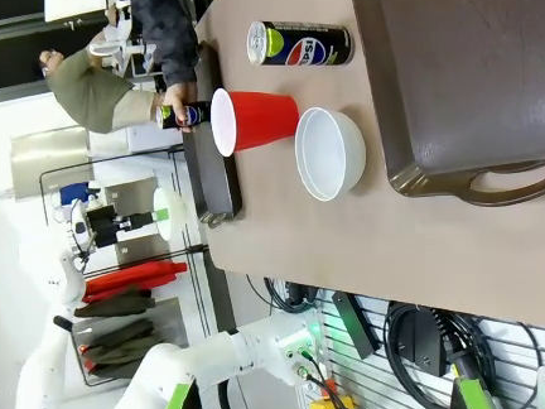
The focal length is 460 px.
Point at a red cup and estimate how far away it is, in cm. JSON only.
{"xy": [247, 120], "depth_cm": 59.6}
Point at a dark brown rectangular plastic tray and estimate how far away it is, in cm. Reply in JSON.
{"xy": [506, 54], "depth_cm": 32.7}
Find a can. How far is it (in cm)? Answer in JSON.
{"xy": [287, 44], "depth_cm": 45.5}
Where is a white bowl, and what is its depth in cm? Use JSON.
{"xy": [323, 145], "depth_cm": 58.3}
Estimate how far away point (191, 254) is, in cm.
419.8
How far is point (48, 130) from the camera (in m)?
3.335
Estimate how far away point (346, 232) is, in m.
0.612
